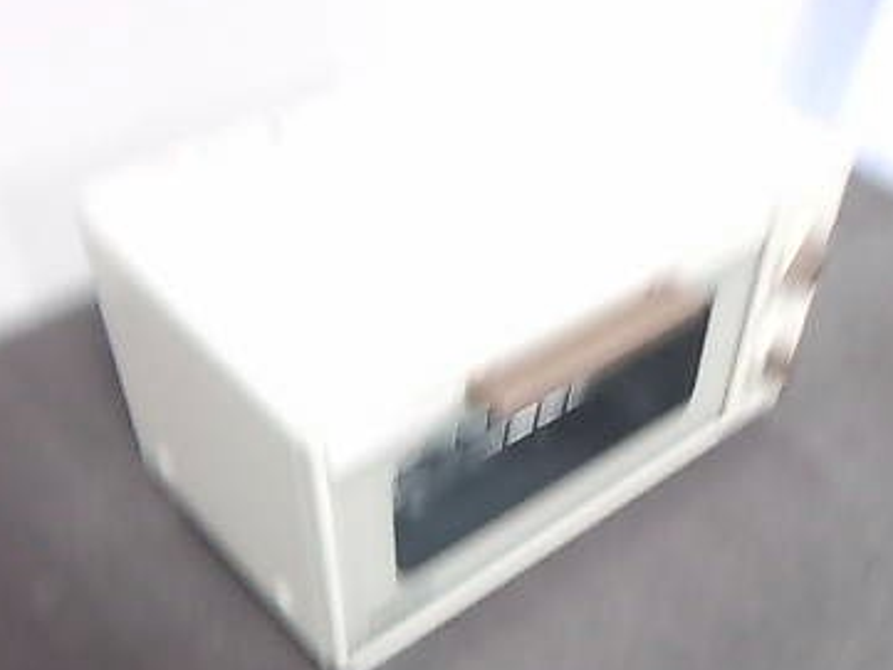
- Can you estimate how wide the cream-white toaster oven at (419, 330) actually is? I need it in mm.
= 284
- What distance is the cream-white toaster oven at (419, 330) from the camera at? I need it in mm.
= 511
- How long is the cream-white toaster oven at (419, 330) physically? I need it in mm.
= 402
